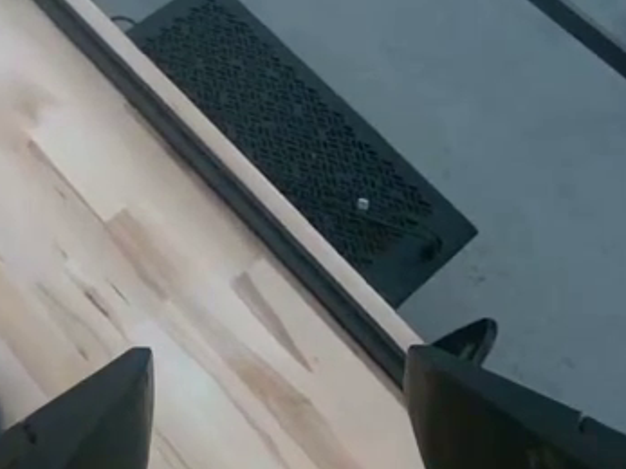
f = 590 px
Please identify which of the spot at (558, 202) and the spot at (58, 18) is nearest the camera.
The spot at (58, 18).

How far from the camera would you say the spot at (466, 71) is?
About 5.8 ft.

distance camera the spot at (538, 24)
About 6.2 ft.

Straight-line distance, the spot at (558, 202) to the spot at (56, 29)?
About 4.7 ft.

